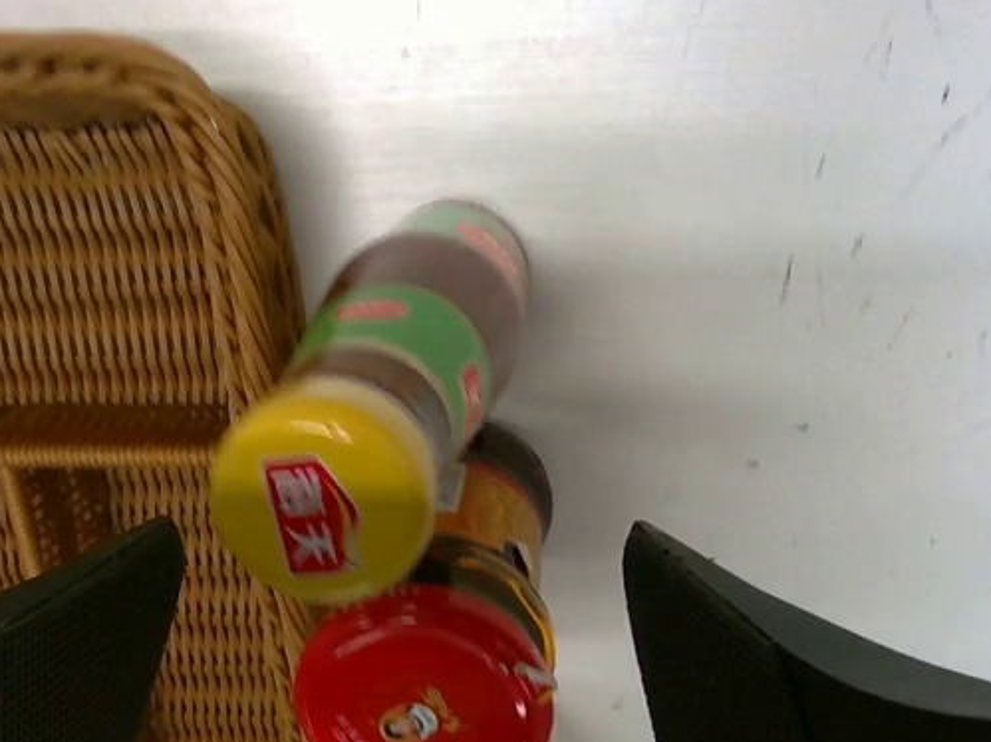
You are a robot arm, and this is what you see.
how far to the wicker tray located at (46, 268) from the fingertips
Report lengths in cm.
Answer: ~22.2 centimeters
